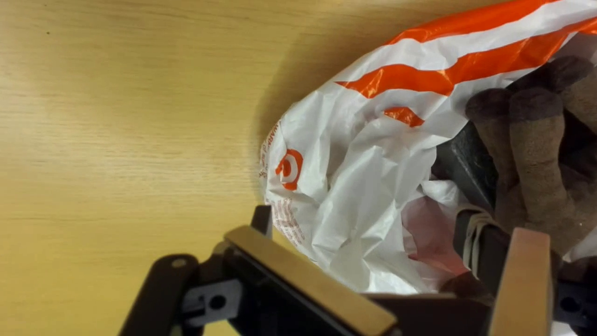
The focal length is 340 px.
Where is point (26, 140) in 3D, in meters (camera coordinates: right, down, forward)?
(-0.220, -0.024, 0.275)

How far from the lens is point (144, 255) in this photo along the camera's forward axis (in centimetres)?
36.1

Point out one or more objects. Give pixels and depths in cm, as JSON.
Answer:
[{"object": "dark duster", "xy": [468, 161], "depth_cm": 27.7}]

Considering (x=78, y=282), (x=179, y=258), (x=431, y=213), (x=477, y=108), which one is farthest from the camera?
(x=78, y=282)

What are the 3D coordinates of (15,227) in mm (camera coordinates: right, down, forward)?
(-269, 54, 324)

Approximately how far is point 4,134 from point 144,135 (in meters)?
0.105

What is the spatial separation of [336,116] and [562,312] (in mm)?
184

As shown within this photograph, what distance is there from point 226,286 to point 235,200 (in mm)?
227

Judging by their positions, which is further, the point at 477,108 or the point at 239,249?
the point at 477,108

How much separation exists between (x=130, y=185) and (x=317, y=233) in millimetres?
175

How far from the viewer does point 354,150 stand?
0.249 meters

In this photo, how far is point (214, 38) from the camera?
0.244 metres

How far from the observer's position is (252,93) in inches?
10.68

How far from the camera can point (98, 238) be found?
1.121ft

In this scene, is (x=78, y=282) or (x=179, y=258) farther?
(x=78, y=282)

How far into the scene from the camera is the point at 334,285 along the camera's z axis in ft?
0.289

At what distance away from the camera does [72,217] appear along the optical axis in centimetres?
32.4

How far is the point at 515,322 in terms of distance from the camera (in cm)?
7.5
